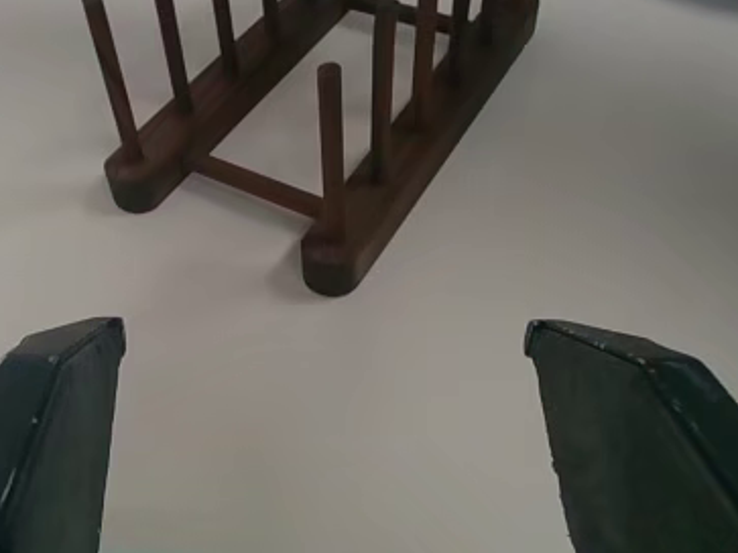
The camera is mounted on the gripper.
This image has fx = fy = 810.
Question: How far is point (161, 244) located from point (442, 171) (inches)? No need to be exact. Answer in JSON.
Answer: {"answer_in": 5}

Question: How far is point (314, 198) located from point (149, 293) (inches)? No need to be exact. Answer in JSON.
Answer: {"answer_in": 3}

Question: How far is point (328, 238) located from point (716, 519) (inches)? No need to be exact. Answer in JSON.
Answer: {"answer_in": 9}

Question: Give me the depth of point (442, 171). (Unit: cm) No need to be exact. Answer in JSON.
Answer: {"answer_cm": 34}

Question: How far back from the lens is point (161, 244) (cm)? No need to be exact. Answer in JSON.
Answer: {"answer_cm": 31}

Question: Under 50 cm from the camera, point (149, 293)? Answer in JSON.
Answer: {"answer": true}

